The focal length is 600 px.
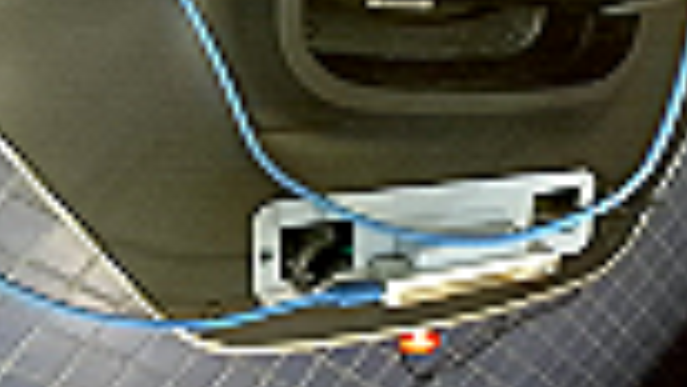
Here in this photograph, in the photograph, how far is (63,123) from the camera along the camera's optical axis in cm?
23.7

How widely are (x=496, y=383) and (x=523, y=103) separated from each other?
2.383 ft

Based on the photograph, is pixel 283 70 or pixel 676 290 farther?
pixel 676 290

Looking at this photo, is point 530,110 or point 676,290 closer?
point 530,110

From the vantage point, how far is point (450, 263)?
0.970ft

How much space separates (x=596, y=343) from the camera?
994mm

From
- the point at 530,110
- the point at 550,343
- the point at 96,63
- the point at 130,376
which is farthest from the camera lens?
the point at 550,343

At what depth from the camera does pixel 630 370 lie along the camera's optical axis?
42.19 inches

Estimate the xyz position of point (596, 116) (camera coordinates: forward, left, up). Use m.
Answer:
(0.349, -0.152, 0.046)

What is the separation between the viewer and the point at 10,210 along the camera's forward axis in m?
0.543

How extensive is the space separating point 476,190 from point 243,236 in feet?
0.423

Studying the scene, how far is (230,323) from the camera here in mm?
257

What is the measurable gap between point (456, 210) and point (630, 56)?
12.6 cm

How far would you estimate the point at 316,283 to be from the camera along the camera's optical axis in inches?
11.33

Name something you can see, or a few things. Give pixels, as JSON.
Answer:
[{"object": "blue cable", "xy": [196, 36]}]

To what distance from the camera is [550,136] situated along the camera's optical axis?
338 mm

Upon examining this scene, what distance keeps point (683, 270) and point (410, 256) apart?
3.091 feet

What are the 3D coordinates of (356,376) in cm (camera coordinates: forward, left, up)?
(78.5, -1.8, -24.3)
